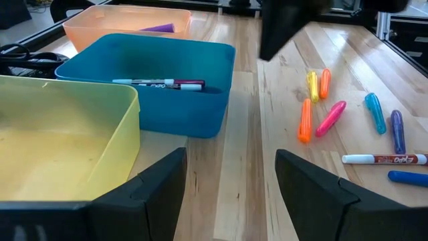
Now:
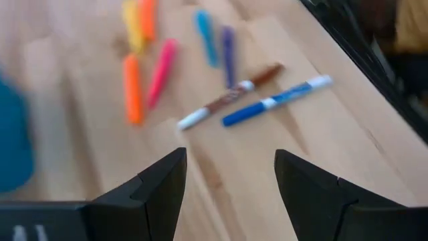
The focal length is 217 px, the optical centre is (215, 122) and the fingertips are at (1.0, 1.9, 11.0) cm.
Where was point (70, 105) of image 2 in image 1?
[253, 110]
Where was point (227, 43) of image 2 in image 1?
[395, 121]
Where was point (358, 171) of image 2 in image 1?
out of view
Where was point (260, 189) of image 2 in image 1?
out of view
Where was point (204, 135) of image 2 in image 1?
[366, 176]
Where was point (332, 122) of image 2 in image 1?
out of view
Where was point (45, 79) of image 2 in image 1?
[241, 91]
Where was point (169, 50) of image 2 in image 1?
[339, 108]
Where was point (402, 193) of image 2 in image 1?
out of view
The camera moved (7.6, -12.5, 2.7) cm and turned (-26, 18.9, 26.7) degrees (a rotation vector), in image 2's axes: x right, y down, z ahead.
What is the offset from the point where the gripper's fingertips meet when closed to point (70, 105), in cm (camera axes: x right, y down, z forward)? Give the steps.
In image 1: (253, 110)
Lens distortion: small
Corrected for the turn = (253, 110) rotated by (26, -18.9, -26.7) degrees = (146, 2)
Parallax in y = 2 - 105 = -103 px
Pixels from centre = 2 - 122 = -120 px
Depth = (focal length * move down - pixels from centre * move ahead) / parallax = (217 * (-12.5) - (-120) * 2.7) / (-103) = (-2712.5 - (-324)) / (-103) = -2388.5 / (-103) = 23.2 cm
Right of the camera ≈ -15.7 cm
Down from the camera ≈ -1.8 cm
Offset = (right, down, depth) - fingertips = (-15.7, -1.8, 23.2) - (1.0, 1.9, 11.0) = (-16.7, -3.7, 12.2) cm
Would the fingertips close on that exact spot? no
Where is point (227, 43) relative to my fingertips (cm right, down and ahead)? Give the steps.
In image 1: (395, 121)
Lens distortion: small
Corrected for the turn = (395, 121) rotated by (26, -18.9, -26.7) degrees = (278, -40)
Parallax in y = -40 - 43 = -83 px
Pixels from centre = -40 - 122 = -162 px
Depth = (focal length * move down - pixels from centre * move ahead) / parallax = (217 * (-12.5) - (-162) * 2.7) / (-83) = (-2712.5 - (-437.4)) / (-83) = -2275.1 / (-83) = 27.4 cm
Right of the camera = (x - centre x) * depth / focal length = (227 - 215) * 27.4 / 217 = 1.5 cm
Down from the camera = (y - centre y) * depth / focal length = (43 - 122) * 27.4 / 217 = -10.0 cm
Offset = (right, down, depth) - fingertips = (1.5, -10.0, 27.4) - (1.0, 1.9, 11.0) = (0.5, -11.9, 16.4) cm
Would the fingertips close on that exact spot? no
